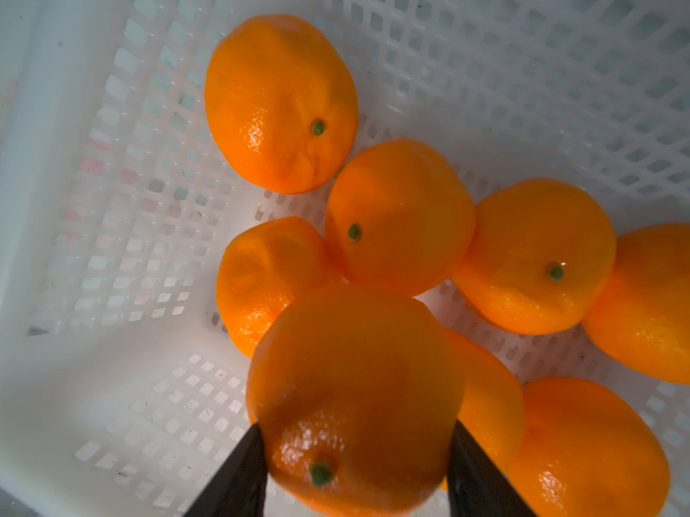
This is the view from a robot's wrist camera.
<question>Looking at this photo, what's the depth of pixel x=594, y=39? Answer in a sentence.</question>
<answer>Along the camera's viewing axis, pixel x=594, y=39 is 11.6 cm out.</answer>
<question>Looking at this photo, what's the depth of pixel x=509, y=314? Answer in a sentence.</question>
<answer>Along the camera's viewing axis, pixel x=509, y=314 is 13.5 cm out.</answer>
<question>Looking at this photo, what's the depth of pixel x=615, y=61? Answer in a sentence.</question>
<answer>Along the camera's viewing axis, pixel x=615, y=61 is 11.9 cm out.</answer>
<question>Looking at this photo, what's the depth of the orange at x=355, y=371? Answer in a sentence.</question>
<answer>Along the camera's viewing axis, the orange at x=355, y=371 is 7.6 cm out.</answer>
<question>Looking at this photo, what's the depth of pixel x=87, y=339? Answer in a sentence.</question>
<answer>Along the camera's viewing axis, pixel x=87, y=339 is 14.3 cm out.</answer>
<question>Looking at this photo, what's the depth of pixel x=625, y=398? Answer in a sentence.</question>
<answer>Along the camera's viewing axis, pixel x=625, y=398 is 17.5 cm out.</answer>
